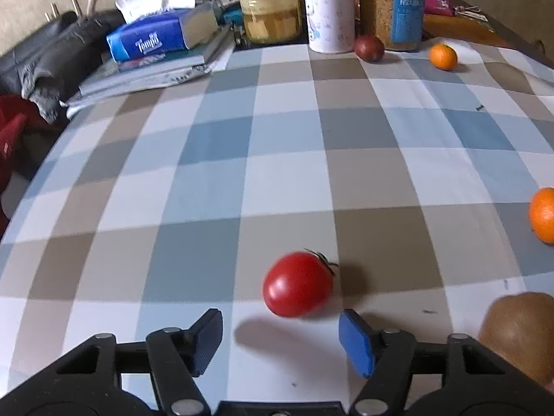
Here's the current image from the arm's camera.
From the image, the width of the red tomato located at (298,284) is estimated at 4 centimeters.
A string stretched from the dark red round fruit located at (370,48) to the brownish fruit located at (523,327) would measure 35 centimeters.
